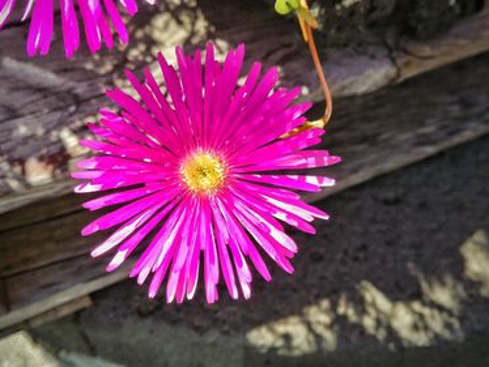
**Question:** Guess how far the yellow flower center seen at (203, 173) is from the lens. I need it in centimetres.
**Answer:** Roughly 18.9 centimetres from the viewpoint.

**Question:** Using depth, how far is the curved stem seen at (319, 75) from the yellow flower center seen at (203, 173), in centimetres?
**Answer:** 3.6 centimetres or so.

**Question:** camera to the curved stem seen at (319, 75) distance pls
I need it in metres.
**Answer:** 0.166 metres, roughly.

